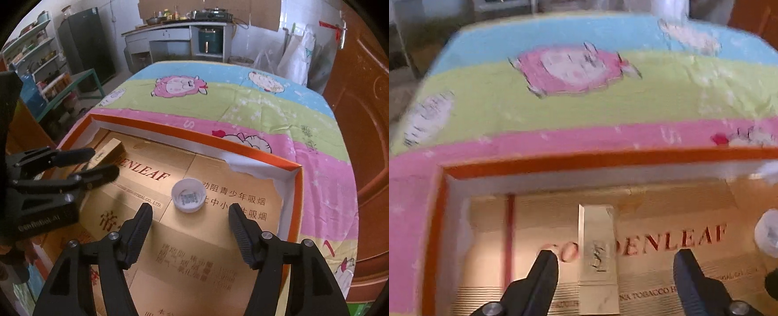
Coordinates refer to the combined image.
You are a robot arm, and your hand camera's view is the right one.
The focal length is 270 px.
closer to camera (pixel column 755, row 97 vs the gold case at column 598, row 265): the gold case at column 598, row 265
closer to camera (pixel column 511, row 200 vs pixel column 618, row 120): pixel column 511, row 200
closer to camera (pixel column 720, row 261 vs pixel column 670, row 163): pixel column 720, row 261
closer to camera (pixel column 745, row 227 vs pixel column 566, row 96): pixel column 745, row 227
